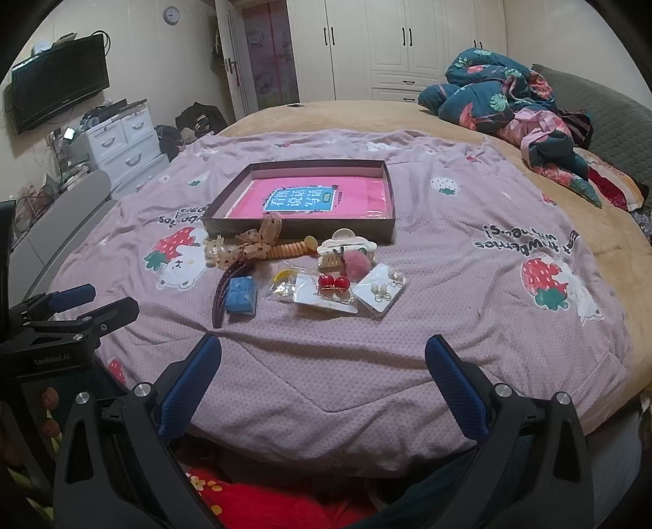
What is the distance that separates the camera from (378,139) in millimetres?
639

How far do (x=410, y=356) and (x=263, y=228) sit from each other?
9.54 inches

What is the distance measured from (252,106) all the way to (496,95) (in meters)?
3.224

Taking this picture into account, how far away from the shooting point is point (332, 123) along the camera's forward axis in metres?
0.940

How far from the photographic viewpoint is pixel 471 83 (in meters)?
0.862

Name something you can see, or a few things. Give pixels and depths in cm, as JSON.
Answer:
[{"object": "card", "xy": [334, 282], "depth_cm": 26.7}, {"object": "pink book", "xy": [309, 200], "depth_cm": 44.5}]

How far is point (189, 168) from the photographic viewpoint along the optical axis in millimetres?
643

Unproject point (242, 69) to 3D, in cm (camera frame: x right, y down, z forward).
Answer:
(-111.2, -271.4, 249.3)

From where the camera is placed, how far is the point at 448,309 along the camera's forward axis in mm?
248

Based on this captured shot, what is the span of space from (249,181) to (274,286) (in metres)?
0.334

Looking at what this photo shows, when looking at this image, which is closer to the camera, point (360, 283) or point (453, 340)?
point (453, 340)

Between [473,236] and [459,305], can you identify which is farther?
[473,236]

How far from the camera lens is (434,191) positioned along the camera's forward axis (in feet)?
1.392

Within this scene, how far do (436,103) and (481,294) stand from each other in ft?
4.380

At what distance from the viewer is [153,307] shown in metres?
0.281

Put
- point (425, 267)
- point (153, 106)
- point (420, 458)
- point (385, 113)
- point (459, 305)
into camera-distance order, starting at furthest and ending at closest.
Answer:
point (153, 106) → point (385, 113) → point (425, 267) → point (459, 305) → point (420, 458)

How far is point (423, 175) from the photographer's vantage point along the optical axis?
462 mm

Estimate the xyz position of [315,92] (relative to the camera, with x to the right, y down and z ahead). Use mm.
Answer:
(-94, -1897, 2221)
